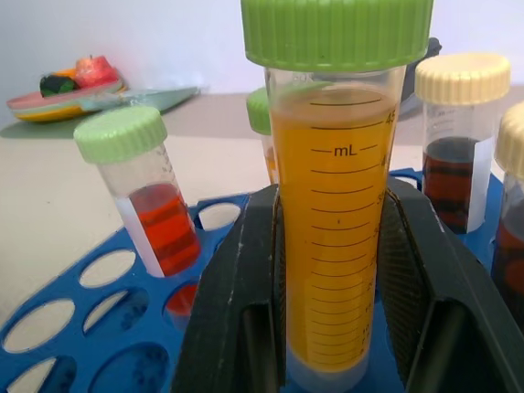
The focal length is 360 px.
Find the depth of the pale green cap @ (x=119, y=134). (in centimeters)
14.3 cm.

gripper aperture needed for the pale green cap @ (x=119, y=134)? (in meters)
0.034 m.

